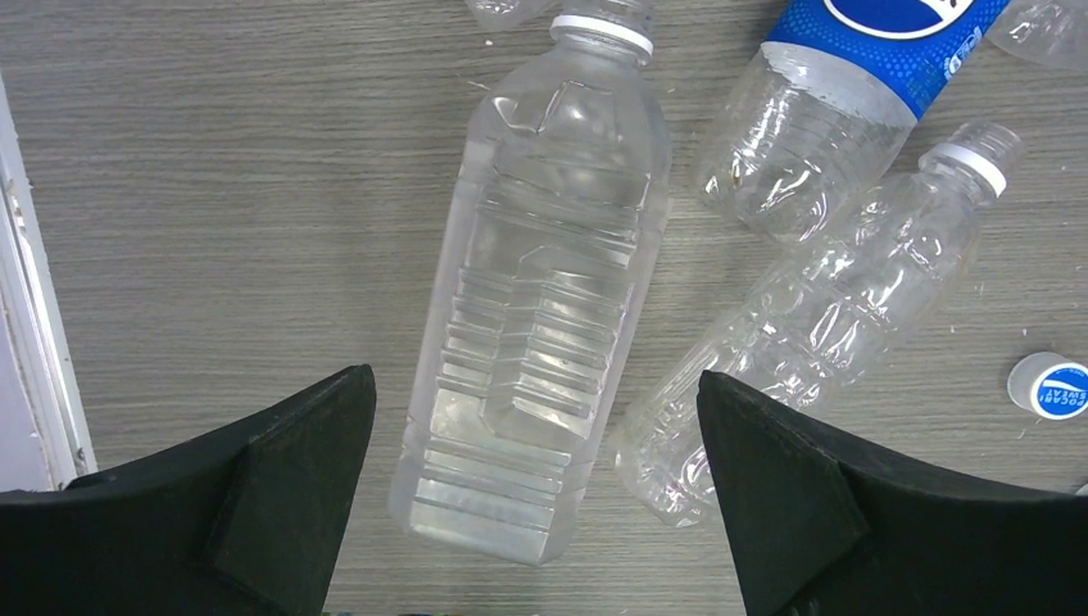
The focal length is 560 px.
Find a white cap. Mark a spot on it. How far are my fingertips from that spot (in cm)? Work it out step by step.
Where the fingertips would meet: at (532, 378), depth ≈ 14.9 cm
White cap: at (1048, 379), depth ≈ 26.2 cm
Forward = object depth - fingertip depth = 26.2 - 14.9 = 11.3 cm
Right of the fingertips ≈ 24.4 cm
Down from the fingertips ≈ 1.5 cm
Straight-line distance = √(forward² + right² + down²) = √(11.3² + 24.4² + 1.5²) = 26.9 cm
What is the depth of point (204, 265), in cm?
28.8
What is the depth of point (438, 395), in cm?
21.3
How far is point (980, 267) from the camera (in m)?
0.266
